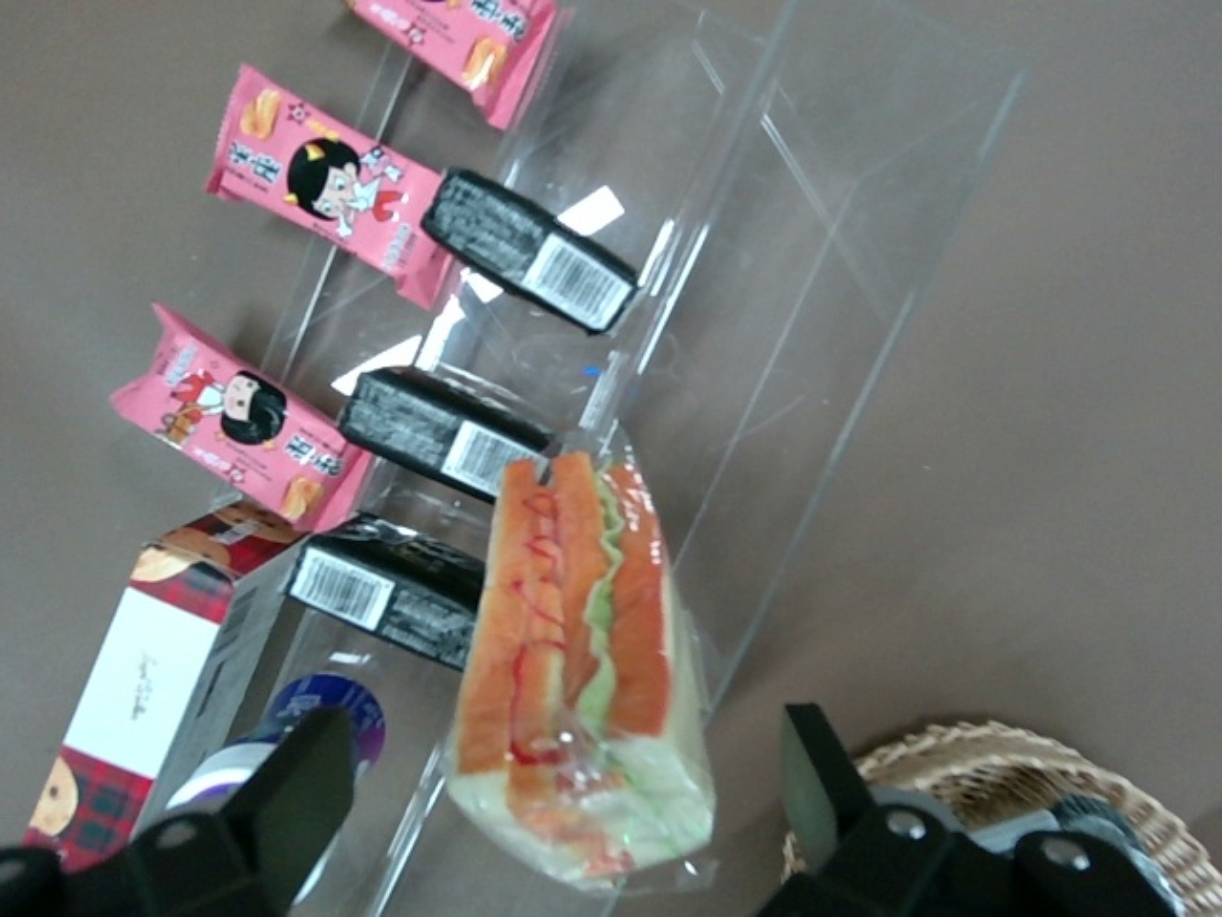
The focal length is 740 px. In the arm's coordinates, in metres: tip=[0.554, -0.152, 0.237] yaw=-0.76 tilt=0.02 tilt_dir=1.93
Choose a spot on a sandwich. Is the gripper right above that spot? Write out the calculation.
Sandwich: pixel (575, 669)
Going straight down, the gripper lands at: (573, 712)
Offset right in the picture ≈ 0.000 m
Offset up in the picture ≈ 0.006 m
Picture right, in the arm's axes = (cos(yaw), sin(yaw)) = (cos(-0.76), sin(-0.76)) = (0.725, -0.689)
Picture up, in the arm's axes = (-sin(yaw), cos(yaw)) = (0.689, 0.725)
Move = offset right * picture right + offset up * picture up = 0.000 * (0.725, -0.689) + 0.006 * (0.689, 0.725) = (0.004, 0.004) m
Goal = tip + move = (0.554, -0.152) + (0.004, 0.004) = (0.558, -0.148) m
Distance to move = sqrt(0.004^2 + 0.004^2) = 0.006 m
Lined up (within 0.02 m)? 0.006 < 0.02, so yes
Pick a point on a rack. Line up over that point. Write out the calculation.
Rack: pixel (802, 287)
Going straight down, the gripper lands at: (573, 712)
Offset right in the picture ≈ 0.101 m
Offset up in the picture ≈ 0.114 m
Picture right, in the arm's axes = (cos(yaw), sin(yaw)) = (cos(-0.76), sin(-0.76)) = (0.725, -0.689)
Picture up, in the arm's axes = (-sin(yaw), cos(yaw)) = (0.689, 0.725)
Move = offset right * picture right + offset up * picture up = 0.101 * (0.725, -0.689) + 0.114 * (0.689, 0.725) = (0.152, 0.013) m
Goal = tip + move = (0.554, -0.152) + (0.152, 0.013) = (0.706, -0.139) m
Distance to move = sqrt(0.152^2 + 0.013^2) = 0.153 m
Already lined up (within 0.02 m)? 0.153 >= 0.02, so no
